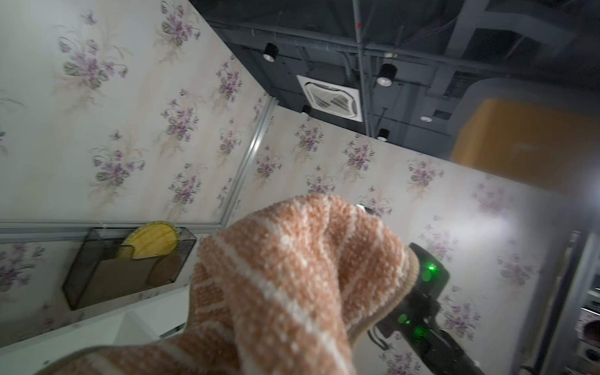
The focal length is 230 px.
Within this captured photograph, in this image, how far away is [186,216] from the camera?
786 millimetres

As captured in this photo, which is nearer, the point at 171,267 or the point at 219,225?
the point at 171,267

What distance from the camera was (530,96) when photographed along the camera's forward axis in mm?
1856

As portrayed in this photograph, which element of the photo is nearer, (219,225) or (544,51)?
(219,225)

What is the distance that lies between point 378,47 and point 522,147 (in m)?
1.458

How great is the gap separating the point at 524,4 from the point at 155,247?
2.609 metres

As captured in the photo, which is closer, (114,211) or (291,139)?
(114,211)

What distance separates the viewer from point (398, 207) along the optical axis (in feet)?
2.680

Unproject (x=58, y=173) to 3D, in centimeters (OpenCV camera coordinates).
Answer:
(-48.6, -2.6, 45.3)

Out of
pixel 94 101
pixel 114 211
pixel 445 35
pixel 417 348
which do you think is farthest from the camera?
pixel 445 35

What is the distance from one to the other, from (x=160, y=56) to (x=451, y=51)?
7.904 ft

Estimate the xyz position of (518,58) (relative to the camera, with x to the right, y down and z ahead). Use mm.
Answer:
(1896, -1053, 1954)

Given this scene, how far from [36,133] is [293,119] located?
72.3 cm

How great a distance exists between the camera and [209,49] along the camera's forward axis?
2.116ft

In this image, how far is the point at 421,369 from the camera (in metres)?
0.724

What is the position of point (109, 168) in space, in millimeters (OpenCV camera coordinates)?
(-446, -43, 530)

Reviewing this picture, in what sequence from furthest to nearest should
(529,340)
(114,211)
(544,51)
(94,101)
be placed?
(544,51), (529,340), (114,211), (94,101)

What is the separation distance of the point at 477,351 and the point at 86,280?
1.034 meters

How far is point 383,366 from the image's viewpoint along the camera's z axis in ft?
2.458

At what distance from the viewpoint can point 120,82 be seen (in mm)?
491

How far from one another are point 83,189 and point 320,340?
65.9cm

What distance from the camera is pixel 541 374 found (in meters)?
0.562

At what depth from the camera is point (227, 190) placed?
93.4 cm
